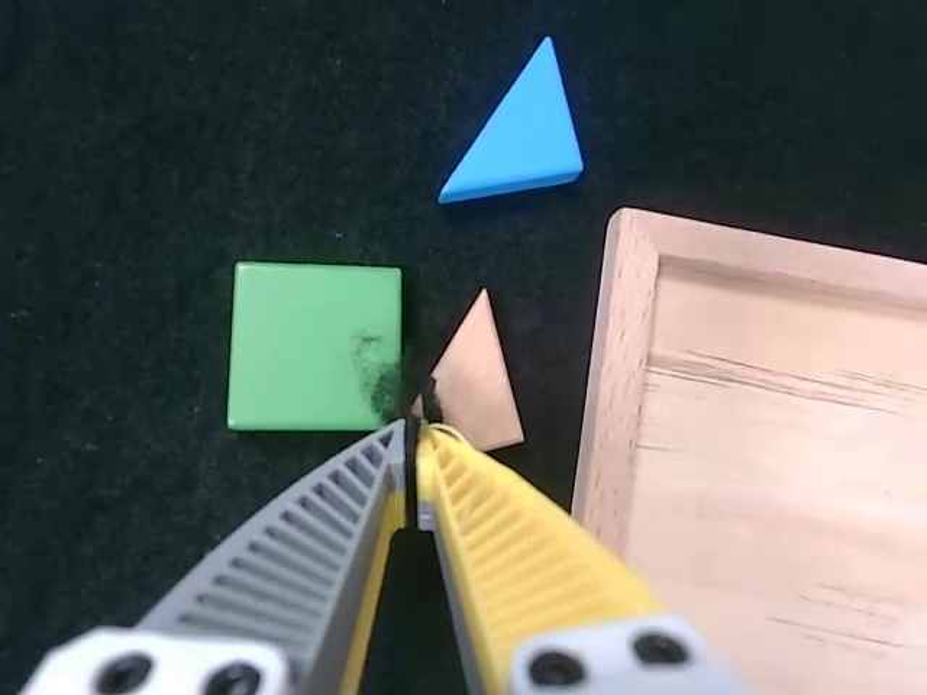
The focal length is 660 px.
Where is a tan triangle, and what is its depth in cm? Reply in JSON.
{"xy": [475, 378], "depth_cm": 14.1}
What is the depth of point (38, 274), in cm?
14.1
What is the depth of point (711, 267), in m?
0.153
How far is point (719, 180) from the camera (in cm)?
16.0
